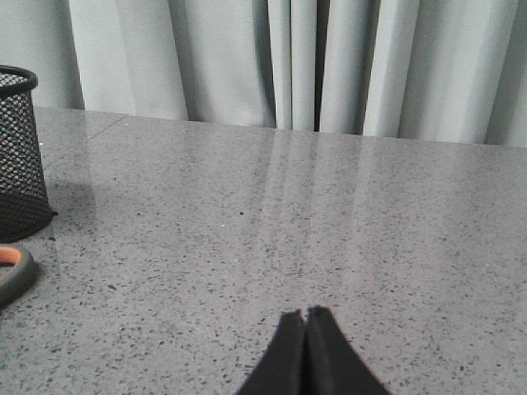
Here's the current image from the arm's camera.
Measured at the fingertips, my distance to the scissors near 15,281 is 202 millimeters.
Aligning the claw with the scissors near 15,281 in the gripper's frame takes 153 millimeters left and 47 millimeters down.
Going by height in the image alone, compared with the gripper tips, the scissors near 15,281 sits higher.
